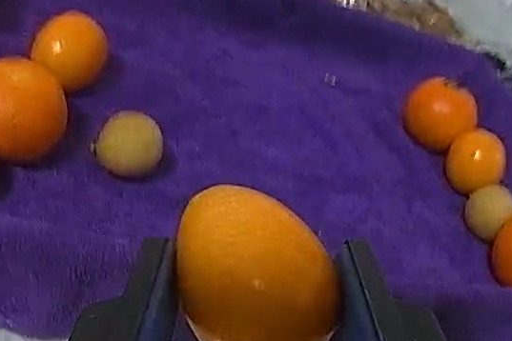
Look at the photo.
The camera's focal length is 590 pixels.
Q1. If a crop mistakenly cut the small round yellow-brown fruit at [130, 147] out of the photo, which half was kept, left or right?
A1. Right

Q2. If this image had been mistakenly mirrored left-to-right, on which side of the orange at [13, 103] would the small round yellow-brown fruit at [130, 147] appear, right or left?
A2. Left

